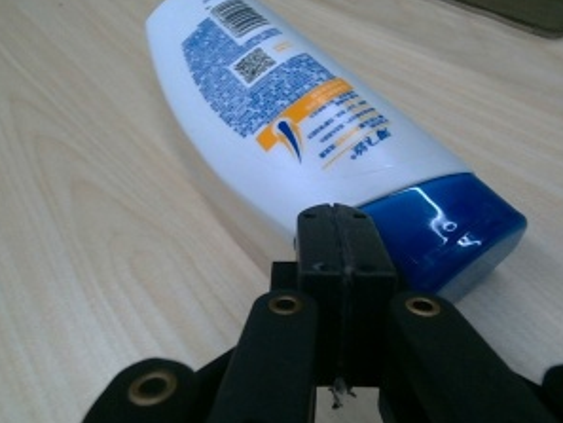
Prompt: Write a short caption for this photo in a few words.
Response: Black gripper near a white shampoo-style bottle

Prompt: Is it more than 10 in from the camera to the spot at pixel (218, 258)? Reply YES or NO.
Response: NO

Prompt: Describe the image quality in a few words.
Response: Slightly blurry, grainy and low resolution

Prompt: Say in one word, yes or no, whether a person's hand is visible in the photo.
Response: No

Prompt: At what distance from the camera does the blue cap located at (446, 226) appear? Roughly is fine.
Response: about 3 in

